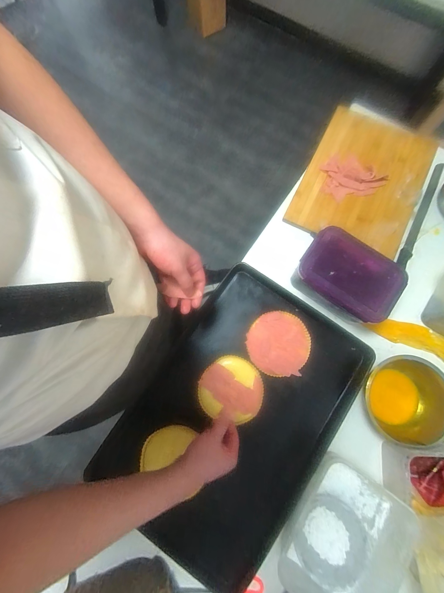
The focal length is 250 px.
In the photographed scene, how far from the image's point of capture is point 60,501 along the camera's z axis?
0.319 meters

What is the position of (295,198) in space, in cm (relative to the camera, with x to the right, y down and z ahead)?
(19.9, -26.7, 68.7)

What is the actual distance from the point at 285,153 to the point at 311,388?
1.627 metres

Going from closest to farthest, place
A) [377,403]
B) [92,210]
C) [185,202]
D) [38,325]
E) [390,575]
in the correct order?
1. [38,325]
2. [92,210]
3. [390,575]
4. [377,403]
5. [185,202]

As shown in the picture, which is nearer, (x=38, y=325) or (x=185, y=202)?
(x=38, y=325)

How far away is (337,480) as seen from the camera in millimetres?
549

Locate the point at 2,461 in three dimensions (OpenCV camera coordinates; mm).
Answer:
(-1133, 851, 1304)

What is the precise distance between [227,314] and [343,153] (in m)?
0.557

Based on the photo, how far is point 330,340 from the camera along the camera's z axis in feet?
2.033

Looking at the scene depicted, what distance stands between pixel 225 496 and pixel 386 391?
0.428 metres

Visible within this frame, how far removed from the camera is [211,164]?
69.03 inches

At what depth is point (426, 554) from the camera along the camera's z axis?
0.443m

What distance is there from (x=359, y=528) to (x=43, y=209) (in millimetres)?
728

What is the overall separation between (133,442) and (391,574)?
0.516m

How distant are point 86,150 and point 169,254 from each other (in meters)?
0.166

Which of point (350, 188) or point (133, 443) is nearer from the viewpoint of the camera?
point (133, 443)

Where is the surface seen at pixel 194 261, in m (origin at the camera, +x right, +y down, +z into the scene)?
(-0.047, -0.060, 0.434)

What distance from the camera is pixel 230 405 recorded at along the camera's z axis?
0.571 metres

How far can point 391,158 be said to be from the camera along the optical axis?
70.0cm

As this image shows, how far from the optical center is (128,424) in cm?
55.5

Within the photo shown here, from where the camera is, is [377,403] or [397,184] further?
[397,184]

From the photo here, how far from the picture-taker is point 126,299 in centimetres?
28.8

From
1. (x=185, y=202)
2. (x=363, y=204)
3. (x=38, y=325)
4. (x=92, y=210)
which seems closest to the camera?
(x=38, y=325)
